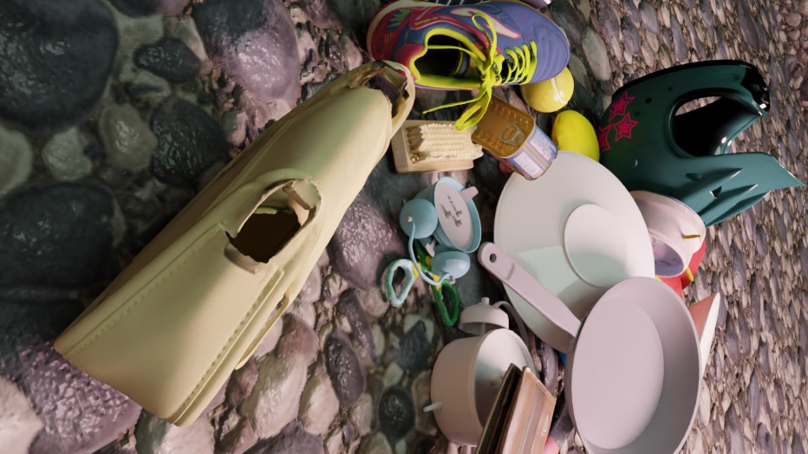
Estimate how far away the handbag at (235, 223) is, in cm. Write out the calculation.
Edge pixels: (412, 77), (114, 389)
True span ≈ 26.6 cm
Span in pixels = sqrt((412 - 114)^2 + (389 - 77)^2) = 431 px
Focal length ≈ 800 px
Depth = focal length * true span / span in pixels = 800 * 26.6 / 431 = 49.4 cm
